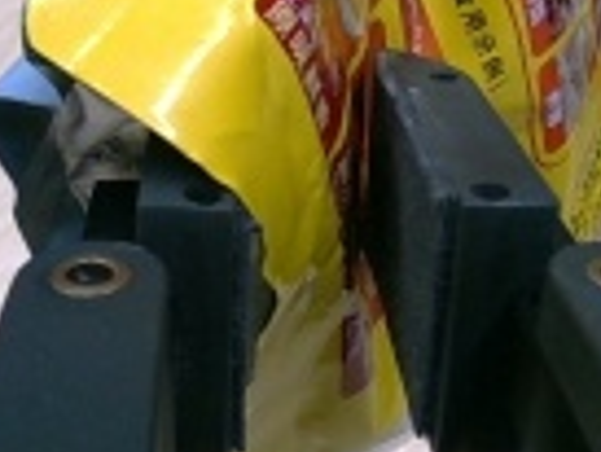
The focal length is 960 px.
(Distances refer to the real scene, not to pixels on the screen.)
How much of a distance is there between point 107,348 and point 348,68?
4.8 cm

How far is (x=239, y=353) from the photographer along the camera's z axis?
86 mm

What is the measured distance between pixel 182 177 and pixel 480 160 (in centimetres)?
2.7

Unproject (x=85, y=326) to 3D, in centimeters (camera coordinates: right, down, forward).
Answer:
(-1.6, 0.7, 6.9)

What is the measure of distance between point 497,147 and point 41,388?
4.7 cm

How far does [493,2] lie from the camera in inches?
4.92

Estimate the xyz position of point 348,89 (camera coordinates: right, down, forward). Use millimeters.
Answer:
(5, -15, 103)

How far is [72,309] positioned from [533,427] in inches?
1.51

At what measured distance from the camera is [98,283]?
74 millimetres

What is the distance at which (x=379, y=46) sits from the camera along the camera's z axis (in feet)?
0.359

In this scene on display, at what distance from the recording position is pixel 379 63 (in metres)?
0.104

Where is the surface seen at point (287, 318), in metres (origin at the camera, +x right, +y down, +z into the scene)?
(-0.002, 0.009, 0.100)

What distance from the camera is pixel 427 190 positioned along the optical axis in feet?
0.271

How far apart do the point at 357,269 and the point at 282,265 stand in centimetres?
1.5

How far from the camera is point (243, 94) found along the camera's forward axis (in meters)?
0.090

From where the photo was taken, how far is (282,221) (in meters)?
0.095

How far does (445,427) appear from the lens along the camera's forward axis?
87 mm

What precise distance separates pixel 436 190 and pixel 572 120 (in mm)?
85
